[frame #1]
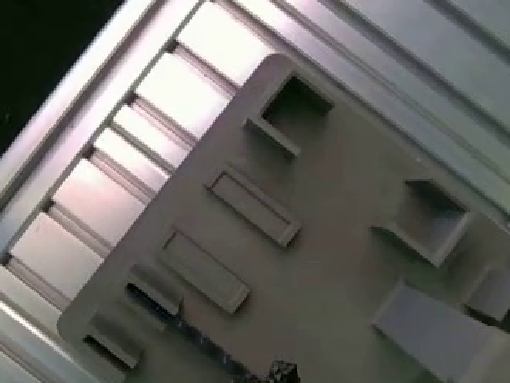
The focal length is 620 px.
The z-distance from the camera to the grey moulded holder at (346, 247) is 14 inches.
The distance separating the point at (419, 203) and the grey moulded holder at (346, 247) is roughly 2 inches.
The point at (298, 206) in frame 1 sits 14 inches from the camera.
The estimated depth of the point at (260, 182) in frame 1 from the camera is 14 inches.
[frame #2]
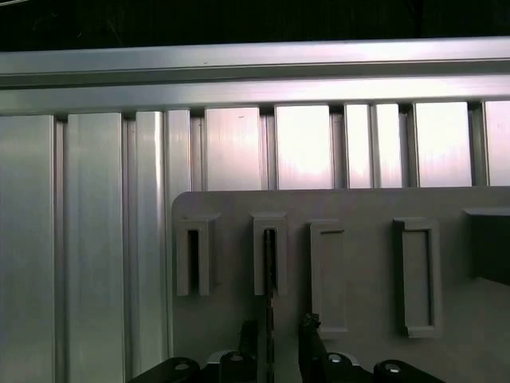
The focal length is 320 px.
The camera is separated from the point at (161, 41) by 38 inches.
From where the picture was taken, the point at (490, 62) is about 7 inches away.
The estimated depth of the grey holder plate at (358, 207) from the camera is 7 inches.
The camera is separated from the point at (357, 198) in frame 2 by 7 inches.
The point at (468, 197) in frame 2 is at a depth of 7 inches.
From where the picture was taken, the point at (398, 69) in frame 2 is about 7 inches away.
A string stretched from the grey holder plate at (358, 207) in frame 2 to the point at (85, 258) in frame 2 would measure 6 inches.
